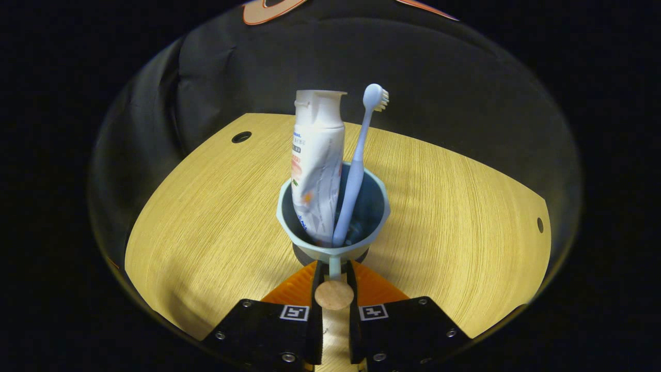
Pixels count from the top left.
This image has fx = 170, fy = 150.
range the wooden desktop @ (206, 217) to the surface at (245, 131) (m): 0.281
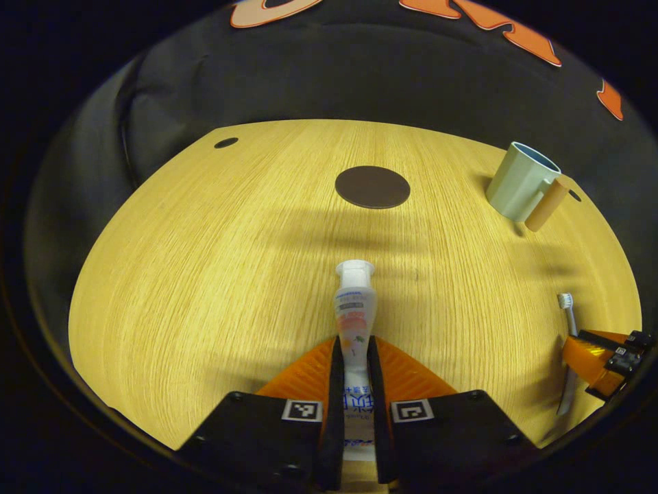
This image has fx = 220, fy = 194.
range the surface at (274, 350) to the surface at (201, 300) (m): 0.077
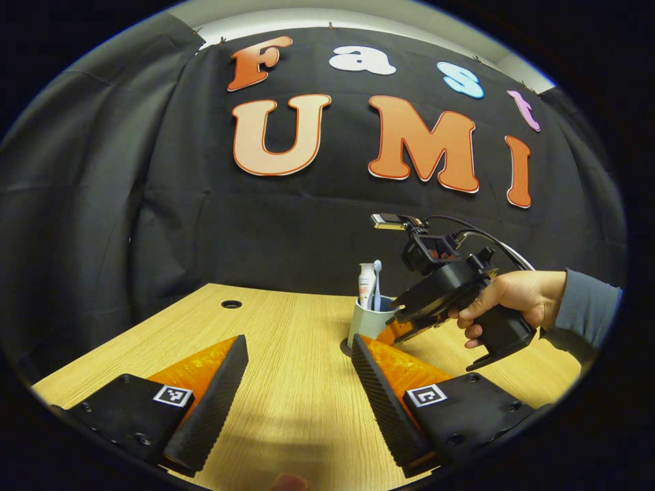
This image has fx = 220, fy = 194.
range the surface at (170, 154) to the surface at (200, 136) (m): 0.146
